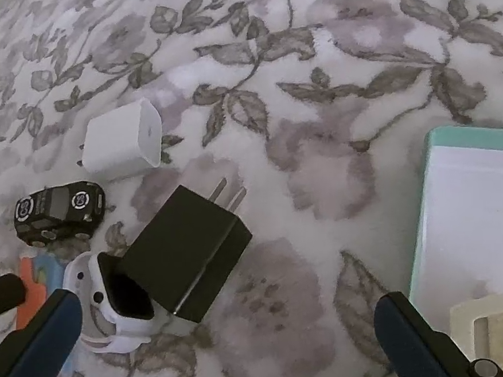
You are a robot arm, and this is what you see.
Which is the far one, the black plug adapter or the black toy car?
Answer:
The black toy car
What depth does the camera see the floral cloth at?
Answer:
20.2cm
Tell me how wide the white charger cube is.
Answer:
5.3cm
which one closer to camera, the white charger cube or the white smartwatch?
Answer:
The white smartwatch
